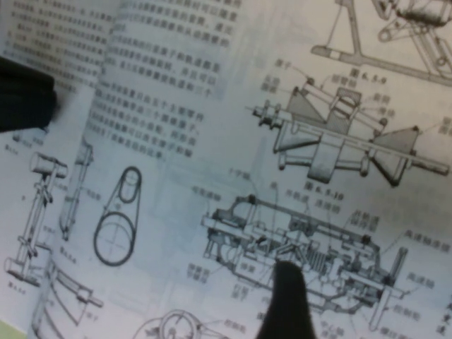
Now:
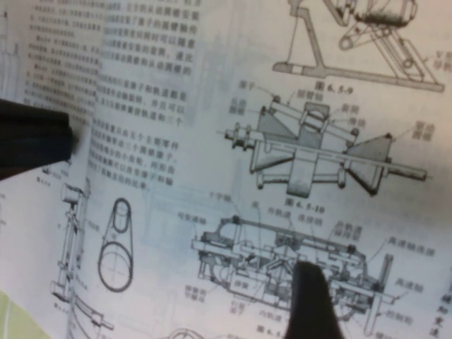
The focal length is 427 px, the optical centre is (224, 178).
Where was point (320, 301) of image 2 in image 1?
on the gripper
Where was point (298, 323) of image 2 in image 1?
on the gripper
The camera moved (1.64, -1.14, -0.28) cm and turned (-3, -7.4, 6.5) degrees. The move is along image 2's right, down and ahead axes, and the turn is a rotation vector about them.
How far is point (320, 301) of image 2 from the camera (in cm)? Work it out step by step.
Match in image 1: it moves with the camera, so can't triangulate
Depth by eye ≈ 9.3 cm
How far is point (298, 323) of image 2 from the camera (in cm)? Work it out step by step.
Match in image 1: it moves with the camera, so can't triangulate
Depth by eye ≈ 8.6 cm
